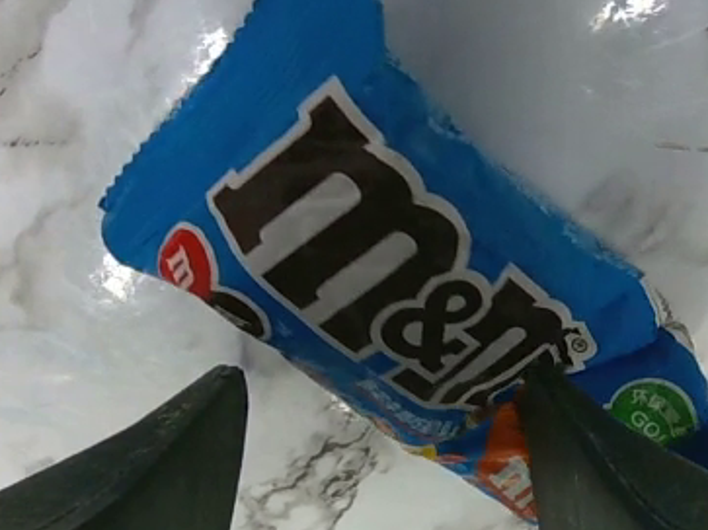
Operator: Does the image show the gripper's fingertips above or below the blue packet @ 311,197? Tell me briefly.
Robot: The gripper's fingertips appear below the blue packet @ 311,197 in the image.
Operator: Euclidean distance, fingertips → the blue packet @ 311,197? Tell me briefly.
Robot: Around 0.057 m to the blue packet @ 311,197.
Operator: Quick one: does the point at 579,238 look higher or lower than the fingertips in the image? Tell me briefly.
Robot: The point at 579,238 is higher in the image.
